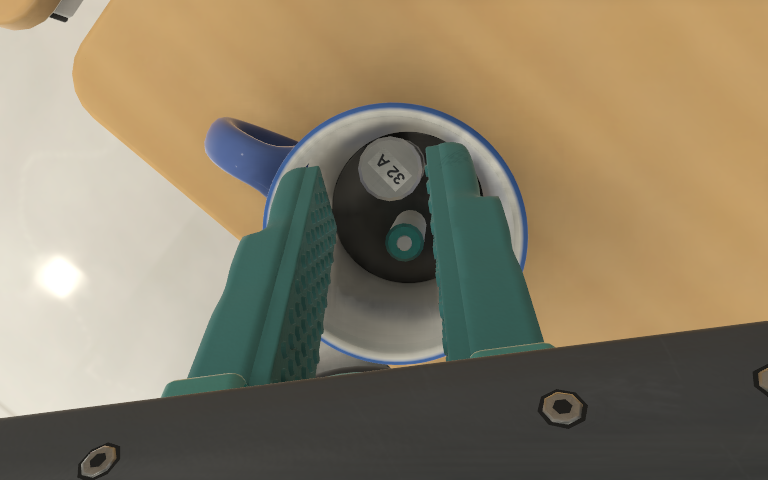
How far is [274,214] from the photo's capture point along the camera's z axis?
131 mm

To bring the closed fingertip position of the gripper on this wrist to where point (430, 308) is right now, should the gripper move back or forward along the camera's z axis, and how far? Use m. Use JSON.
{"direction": "forward", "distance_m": 0.067}

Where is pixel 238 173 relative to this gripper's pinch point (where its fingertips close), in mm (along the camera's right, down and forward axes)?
(-45, -8, 33)

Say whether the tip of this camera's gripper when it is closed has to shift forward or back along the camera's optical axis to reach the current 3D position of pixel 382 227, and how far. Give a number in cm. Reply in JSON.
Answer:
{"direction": "forward", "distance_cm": 11.0}

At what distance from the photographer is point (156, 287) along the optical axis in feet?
3.562

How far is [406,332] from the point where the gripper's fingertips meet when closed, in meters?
0.065

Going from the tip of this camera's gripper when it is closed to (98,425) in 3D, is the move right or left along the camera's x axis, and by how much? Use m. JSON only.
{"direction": "left", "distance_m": 0.033}

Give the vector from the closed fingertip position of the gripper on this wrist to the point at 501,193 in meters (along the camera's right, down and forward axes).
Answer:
(0.038, -0.001, 0.030)

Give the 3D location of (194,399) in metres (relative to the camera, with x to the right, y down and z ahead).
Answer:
(-0.023, 0.019, 0.069)

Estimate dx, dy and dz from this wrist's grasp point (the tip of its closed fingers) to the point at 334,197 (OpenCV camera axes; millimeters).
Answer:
(-21, -6, 110)

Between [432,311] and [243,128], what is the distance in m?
0.098

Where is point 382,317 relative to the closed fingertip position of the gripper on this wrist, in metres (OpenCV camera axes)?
(0.001, 0.042, 0.060)

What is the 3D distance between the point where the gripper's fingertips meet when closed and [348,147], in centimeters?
8.0

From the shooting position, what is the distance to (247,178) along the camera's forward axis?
0.606ft

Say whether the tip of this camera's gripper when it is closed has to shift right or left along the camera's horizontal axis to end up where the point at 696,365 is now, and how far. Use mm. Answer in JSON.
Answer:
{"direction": "right", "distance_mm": 33}

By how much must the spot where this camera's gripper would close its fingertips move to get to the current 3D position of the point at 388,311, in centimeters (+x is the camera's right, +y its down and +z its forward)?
(0.3, 4.1, 6.9)

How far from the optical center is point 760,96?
246mm

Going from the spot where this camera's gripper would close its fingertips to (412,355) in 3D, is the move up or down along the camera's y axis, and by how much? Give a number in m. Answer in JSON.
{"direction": "down", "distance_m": 0.049}

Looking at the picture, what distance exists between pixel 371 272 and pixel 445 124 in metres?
0.113

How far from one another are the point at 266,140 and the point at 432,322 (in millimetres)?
96
